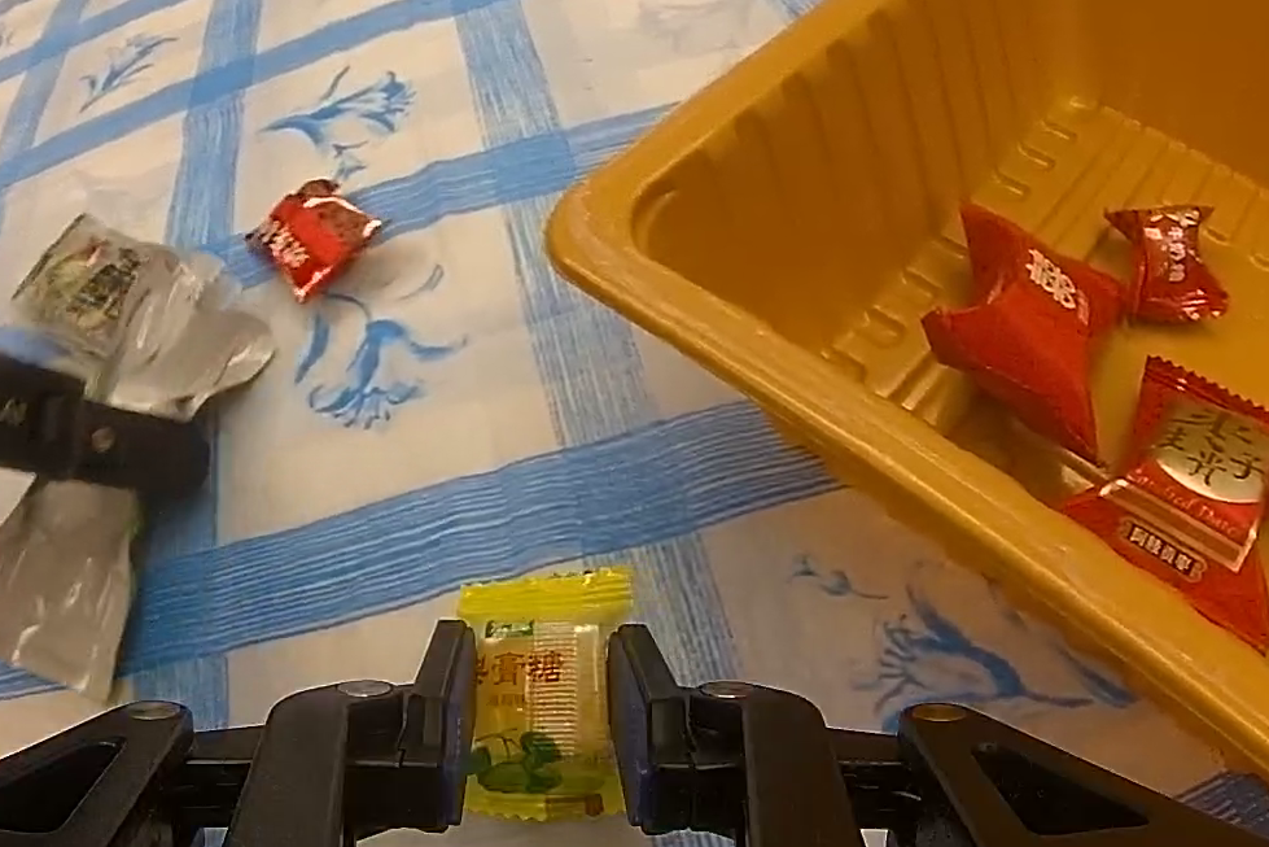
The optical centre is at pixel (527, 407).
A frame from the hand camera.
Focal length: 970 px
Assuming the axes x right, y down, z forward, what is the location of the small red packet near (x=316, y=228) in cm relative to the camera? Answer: (-6.4, -5.3, 26.8)
